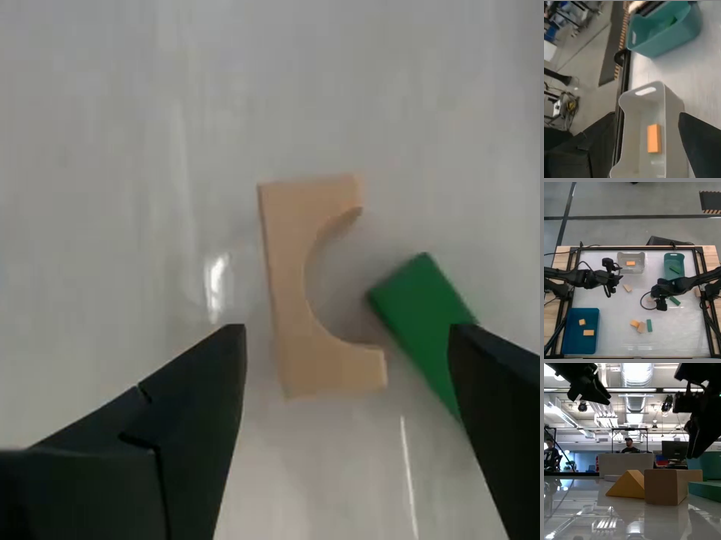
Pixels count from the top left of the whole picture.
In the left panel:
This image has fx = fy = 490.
How big is the sideways gap from the hand to the green block at pixel x=426, y=318, and which way? (in centimetres)
Right by 2.5 centimeters.
Measure the gap from the fingertips to the tan arch block at pixel x=293, y=287. (in centimetres)
4.0 centimeters.
Determine if the end effector, advanced 7 centimeters along its pointing direction, would still be short of the green block at pixel x=426, y=318. True or false?
False.
